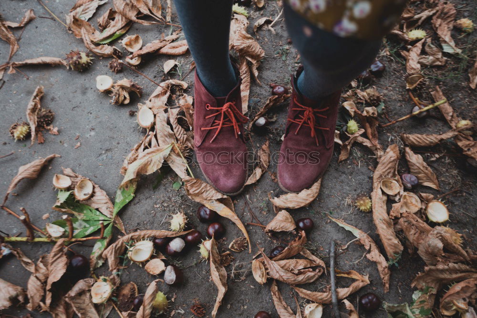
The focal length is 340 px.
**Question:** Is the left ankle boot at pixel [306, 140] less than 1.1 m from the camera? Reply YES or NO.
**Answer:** YES

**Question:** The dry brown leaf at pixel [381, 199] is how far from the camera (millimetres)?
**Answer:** 582

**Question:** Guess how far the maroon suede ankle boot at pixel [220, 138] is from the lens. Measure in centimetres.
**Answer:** 60.5

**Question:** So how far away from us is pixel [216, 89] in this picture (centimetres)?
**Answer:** 57.0

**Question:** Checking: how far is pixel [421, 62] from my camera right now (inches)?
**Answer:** 28.4

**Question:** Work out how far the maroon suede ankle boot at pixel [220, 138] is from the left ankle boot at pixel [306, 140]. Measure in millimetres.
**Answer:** 153

